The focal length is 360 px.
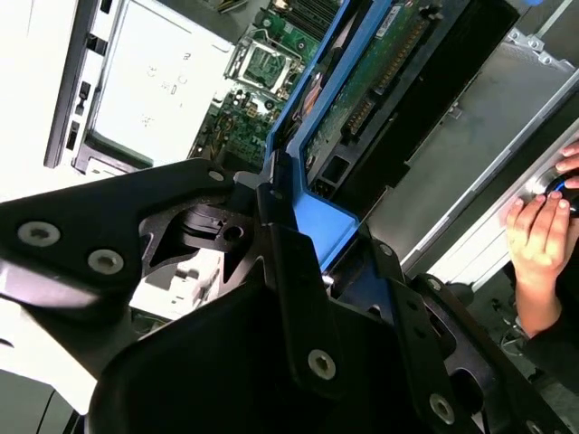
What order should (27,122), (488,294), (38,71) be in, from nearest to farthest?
(38,71)
(27,122)
(488,294)

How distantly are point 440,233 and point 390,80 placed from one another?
0.257m

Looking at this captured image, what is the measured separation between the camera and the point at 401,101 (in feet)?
0.382

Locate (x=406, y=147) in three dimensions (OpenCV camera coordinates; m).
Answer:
(0.041, -0.023, 0.124)

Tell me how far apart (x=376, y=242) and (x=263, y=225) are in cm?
5.1

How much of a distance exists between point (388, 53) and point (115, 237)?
10.0 centimetres

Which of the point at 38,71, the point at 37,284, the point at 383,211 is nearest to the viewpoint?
the point at 37,284

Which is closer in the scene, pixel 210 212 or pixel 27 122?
pixel 210 212

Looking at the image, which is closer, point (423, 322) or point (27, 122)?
point (423, 322)

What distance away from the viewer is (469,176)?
33.0 centimetres

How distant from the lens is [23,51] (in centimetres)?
24.7

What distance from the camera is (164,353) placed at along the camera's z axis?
0.061 metres

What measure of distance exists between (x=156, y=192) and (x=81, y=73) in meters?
0.225

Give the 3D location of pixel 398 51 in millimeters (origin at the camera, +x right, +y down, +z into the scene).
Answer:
(35, -52, 113)

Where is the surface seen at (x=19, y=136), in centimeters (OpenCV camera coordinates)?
(-21.4, -6.2, 28.1)

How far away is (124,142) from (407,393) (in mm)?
293

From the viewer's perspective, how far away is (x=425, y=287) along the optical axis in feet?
0.395

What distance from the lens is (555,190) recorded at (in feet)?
1.597

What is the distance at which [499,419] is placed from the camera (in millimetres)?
86

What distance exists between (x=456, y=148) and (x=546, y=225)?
0.698 ft

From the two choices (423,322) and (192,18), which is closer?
(423,322)

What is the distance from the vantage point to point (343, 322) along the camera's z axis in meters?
0.086

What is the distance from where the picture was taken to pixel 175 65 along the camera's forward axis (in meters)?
0.265
